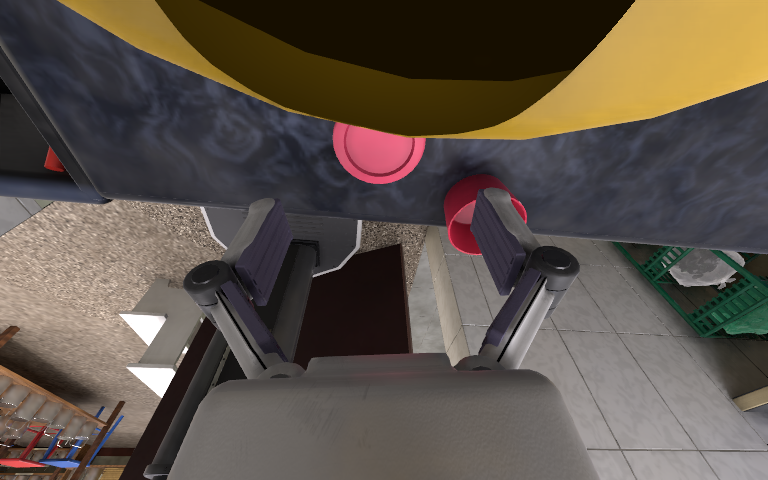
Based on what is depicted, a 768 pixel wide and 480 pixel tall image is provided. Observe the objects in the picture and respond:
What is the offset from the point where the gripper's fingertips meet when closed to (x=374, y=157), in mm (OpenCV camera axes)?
(-6, -56, 91)

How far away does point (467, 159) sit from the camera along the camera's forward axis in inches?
9.42

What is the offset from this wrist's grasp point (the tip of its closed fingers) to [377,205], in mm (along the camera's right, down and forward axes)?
(-4, -22, 134)

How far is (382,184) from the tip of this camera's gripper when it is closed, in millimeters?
125

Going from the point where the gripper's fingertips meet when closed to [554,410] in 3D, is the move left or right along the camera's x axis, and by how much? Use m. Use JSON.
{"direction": "right", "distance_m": 0.032}

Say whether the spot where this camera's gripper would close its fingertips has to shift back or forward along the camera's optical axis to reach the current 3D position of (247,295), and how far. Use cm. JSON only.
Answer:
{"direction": "back", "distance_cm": 2.6}

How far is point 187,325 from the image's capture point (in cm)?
136.8

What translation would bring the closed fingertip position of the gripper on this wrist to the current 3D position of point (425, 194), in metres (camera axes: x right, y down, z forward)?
(0.042, -0.031, 0.127)

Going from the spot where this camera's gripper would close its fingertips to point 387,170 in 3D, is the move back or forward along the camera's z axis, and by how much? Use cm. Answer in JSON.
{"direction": "forward", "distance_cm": 9.9}

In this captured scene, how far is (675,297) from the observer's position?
3.350 ft

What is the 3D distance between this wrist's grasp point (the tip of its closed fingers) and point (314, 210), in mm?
154

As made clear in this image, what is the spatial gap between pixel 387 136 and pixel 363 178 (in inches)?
1.62

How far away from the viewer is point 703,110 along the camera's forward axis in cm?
21.5

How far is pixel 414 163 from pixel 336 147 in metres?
0.065

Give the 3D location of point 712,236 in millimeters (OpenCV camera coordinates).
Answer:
(363, -4, 304)

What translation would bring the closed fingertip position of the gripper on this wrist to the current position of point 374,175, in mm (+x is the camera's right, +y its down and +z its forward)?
(-6, -43, 100)

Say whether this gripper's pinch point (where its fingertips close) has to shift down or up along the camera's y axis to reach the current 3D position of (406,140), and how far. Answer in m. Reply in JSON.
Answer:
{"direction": "up", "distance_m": 0.067}

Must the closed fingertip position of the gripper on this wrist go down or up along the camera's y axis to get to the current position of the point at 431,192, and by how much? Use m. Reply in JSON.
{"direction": "up", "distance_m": 0.033}

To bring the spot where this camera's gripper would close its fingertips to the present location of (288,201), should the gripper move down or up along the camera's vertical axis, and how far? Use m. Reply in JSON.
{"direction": "up", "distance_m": 0.025}

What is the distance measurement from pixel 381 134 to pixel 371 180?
4.0 centimetres
